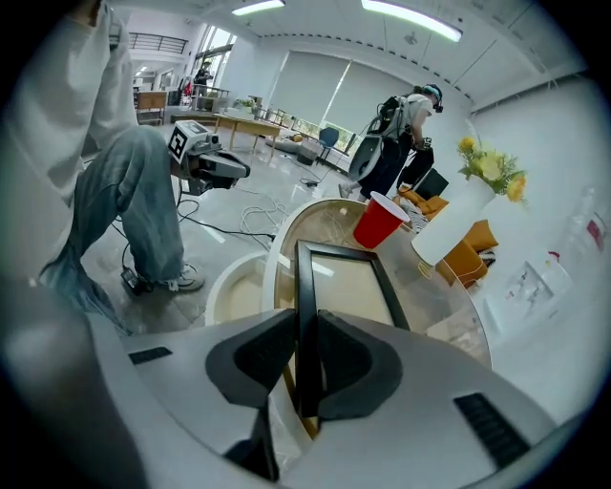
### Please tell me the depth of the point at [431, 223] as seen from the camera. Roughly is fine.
It's about 0.3 meters away.

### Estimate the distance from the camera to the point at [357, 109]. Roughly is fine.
2.5 meters or so.

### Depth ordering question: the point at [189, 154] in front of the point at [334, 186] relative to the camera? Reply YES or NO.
YES

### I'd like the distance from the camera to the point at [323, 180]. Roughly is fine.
Roughly 2.1 meters.

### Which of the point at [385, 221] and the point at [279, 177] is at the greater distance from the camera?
That would be the point at [279, 177].

